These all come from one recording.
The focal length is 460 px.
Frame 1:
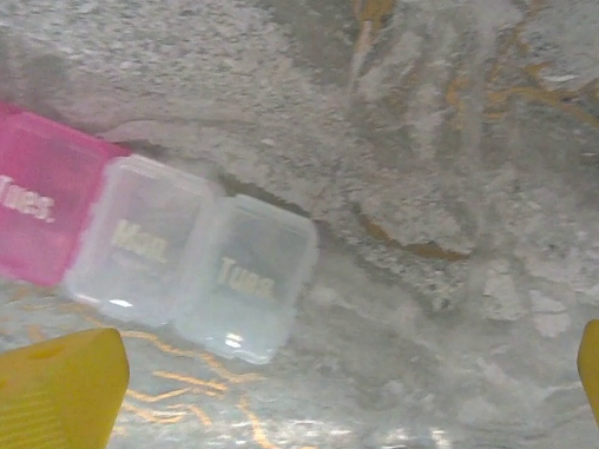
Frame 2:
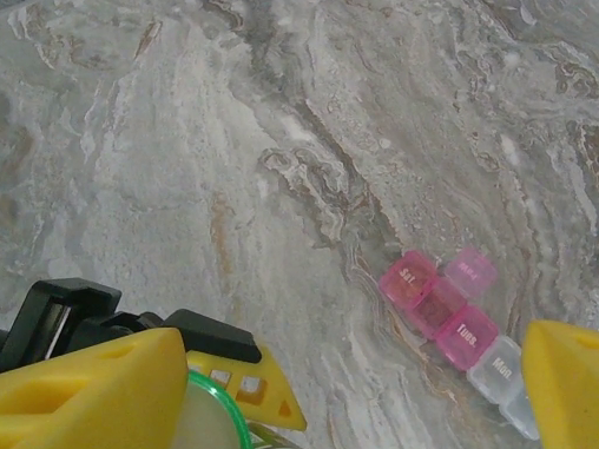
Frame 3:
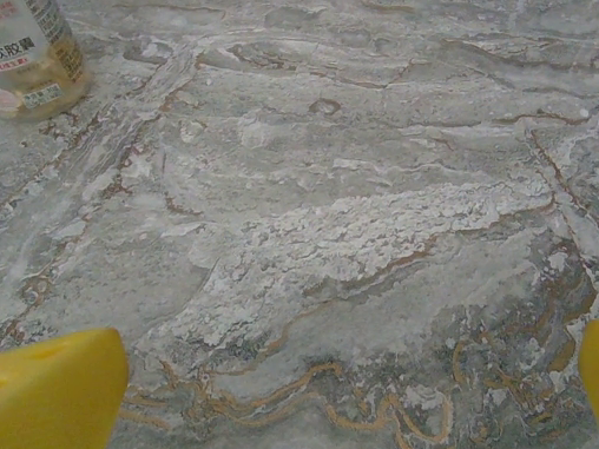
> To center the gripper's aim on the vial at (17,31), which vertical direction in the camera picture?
It's up.
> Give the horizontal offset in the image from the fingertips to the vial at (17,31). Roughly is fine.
Estimate: 13 cm to the left.
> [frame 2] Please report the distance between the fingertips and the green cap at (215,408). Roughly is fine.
7 cm in a straight line.
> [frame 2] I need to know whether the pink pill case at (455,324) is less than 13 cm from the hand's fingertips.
nope
